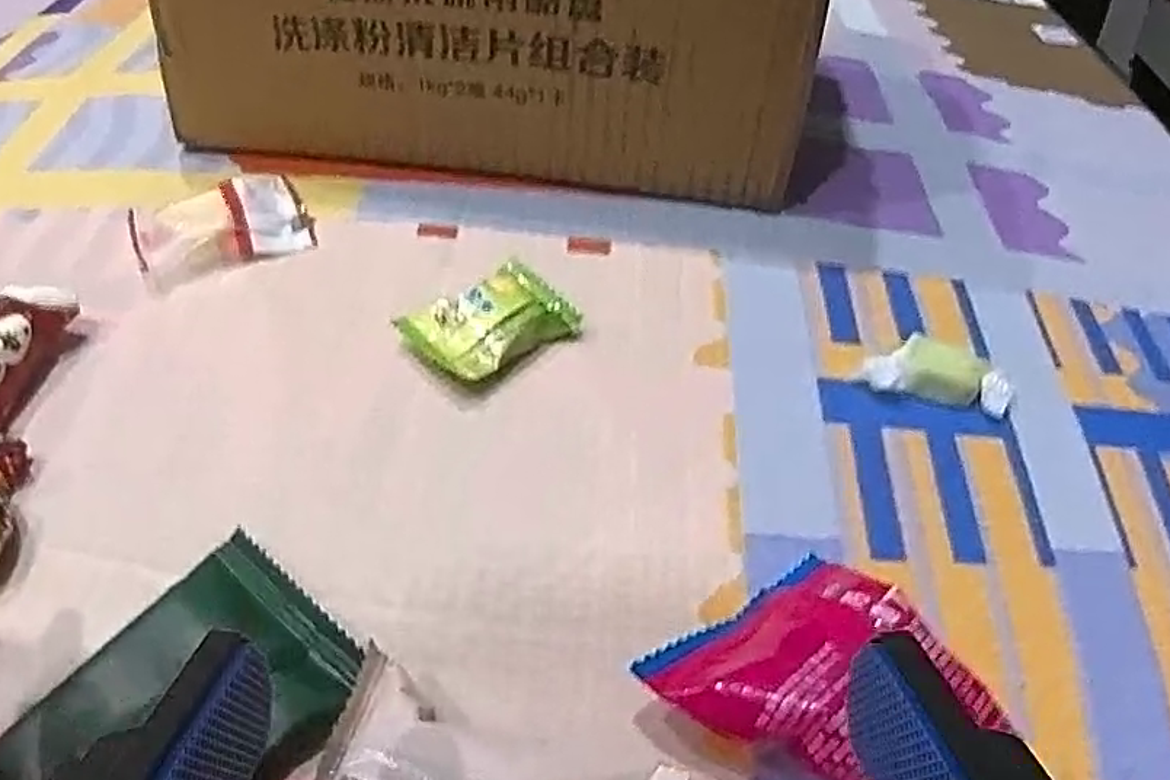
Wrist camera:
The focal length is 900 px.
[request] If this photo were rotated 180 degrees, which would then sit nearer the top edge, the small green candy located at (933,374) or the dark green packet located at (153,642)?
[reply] the dark green packet
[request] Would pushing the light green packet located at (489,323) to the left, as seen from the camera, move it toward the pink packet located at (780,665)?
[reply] no
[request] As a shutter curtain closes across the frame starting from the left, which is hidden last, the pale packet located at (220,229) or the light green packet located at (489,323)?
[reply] the light green packet
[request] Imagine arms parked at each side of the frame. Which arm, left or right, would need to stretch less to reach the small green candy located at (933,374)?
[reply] right
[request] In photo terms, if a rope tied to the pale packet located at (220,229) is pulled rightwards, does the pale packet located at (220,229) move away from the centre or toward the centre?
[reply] toward the centre
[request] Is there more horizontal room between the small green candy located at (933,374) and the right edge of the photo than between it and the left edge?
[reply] no
